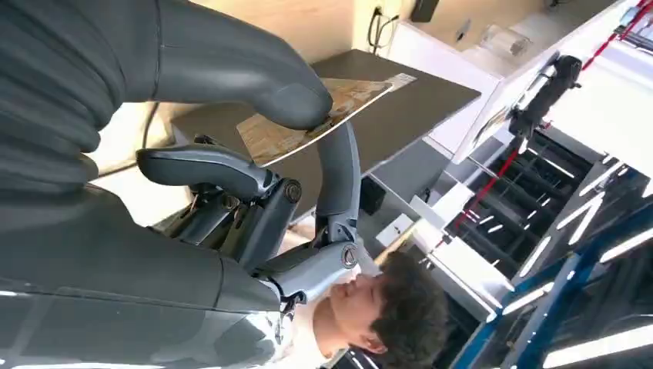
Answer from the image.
In camera coordinates, pixel (572, 61) has a depth of 0.678 meters.
The extra depth of pixel (542, 337) over pixel (401, 42) is 3.064 meters.
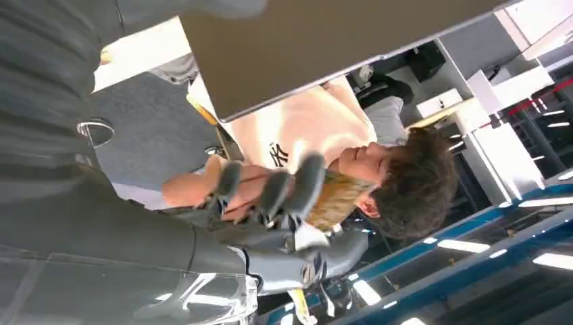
In camera coordinates, pixel (259, 49) has a depth of 0.239 meters.
The extra depth of pixel (418, 97) over pixel (267, 23) is 2.360 meters.
